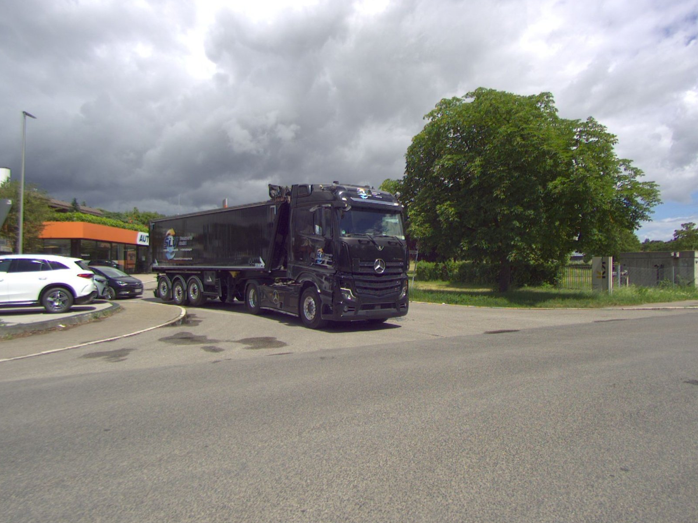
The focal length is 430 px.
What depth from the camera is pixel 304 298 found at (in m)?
11.3

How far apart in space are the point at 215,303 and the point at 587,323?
1250cm

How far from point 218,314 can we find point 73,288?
4210 mm

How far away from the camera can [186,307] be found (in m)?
14.9

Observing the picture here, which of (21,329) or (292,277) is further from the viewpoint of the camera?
(292,277)

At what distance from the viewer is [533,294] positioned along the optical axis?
20417 millimetres

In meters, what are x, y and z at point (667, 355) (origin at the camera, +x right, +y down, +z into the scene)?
(5.33, 1.52, 7.47)

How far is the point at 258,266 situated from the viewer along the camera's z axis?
45.4 ft

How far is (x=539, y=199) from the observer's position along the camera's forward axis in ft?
61.9

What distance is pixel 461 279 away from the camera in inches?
1620

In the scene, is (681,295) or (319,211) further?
(681,295)

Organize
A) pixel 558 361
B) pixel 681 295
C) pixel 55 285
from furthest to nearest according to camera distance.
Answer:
1. pixel 681 295
2. pixel 55 285
3. pixel 558 361

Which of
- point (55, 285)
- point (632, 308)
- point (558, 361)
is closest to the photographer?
point (558, 361)

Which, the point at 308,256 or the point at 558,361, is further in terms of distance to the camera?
the point at 308,256

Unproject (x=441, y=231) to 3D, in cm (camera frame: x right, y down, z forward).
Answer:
(435, -136, 2054)

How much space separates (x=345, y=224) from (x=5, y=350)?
8656 mm

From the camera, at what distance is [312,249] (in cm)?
1099

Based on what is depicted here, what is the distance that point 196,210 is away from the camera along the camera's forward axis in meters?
16.2

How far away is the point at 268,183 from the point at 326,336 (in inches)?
228

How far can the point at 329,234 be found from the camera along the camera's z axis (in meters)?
10.6

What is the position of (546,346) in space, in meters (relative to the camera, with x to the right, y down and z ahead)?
(3.77, 1.57, 8.42)

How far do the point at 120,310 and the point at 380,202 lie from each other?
870 centimetres

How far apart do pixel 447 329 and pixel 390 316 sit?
2.55 meters
